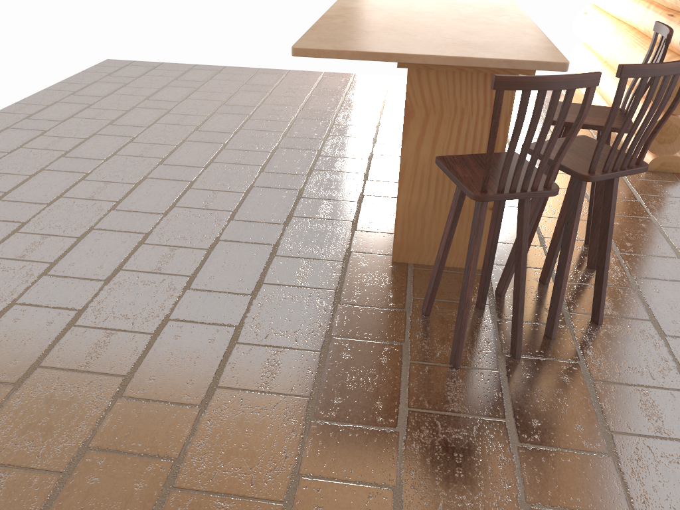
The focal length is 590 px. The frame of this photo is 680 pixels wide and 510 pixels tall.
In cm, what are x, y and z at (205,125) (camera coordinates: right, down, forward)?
(-125, -120, 547)

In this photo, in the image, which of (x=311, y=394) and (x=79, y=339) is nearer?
(x=311, y=394)

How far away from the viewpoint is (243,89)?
656 centimetres

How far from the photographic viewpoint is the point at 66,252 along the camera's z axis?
3.46 m

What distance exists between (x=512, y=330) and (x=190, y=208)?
2.32m

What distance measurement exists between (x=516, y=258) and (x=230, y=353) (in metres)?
1.36

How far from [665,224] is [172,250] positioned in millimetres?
3227

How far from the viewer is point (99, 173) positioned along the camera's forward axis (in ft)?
14.6

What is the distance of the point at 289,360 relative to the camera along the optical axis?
2.70m

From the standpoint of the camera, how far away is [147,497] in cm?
206

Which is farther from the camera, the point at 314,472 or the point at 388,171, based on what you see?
the point at 388,171

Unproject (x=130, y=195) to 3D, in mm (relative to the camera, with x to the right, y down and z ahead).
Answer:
(-1476, -419, 4147)

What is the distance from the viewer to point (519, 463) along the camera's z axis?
2.23 metres

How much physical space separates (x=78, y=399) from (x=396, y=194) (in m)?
2.57

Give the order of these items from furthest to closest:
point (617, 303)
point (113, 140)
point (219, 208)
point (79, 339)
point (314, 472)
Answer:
point (113, 140)
point (219, 208)
point (617, 303)
point (79, 339)
point (314, 472)

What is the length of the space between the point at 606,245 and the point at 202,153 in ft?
10.7

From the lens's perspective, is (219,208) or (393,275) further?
(219,208)

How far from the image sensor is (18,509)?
2.01 m

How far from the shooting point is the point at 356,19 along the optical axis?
3251 mm

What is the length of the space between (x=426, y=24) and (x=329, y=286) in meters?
1.51

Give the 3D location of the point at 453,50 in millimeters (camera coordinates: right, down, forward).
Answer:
(504, -912, 2622)

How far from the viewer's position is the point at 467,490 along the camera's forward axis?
2.12 m

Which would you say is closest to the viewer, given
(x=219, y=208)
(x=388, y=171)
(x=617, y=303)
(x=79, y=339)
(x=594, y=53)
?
(x=79, y=339)
